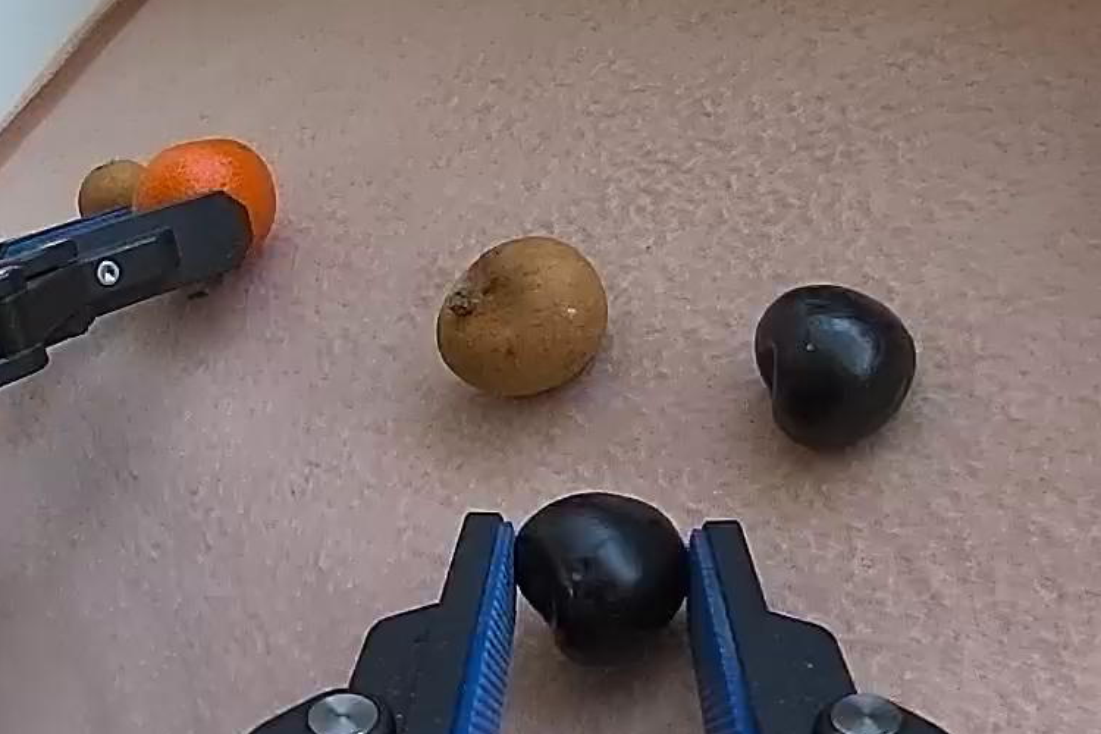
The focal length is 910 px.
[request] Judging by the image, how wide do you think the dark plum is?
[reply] 23 millimetres
